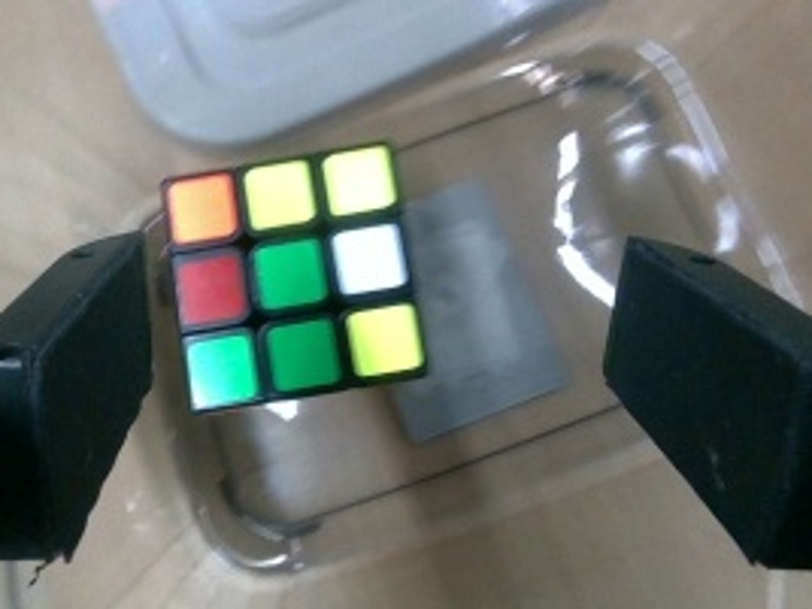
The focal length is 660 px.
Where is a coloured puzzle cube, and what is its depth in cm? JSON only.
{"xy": [298, 322], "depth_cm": 15.5}
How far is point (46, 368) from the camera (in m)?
0.068
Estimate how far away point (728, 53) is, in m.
0.217
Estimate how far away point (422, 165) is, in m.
0.217
